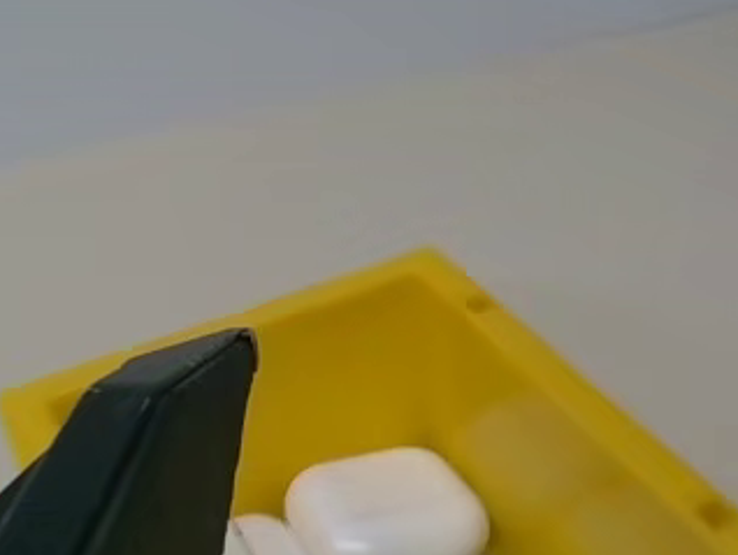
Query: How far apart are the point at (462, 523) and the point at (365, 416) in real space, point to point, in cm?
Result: 4.1 centimeters.
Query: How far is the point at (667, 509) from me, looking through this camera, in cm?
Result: 17.0 centimeters.
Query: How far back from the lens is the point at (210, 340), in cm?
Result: 9.8 centimeters.
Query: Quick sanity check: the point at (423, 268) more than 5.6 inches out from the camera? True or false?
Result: True.
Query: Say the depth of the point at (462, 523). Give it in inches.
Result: 9.1 inches.
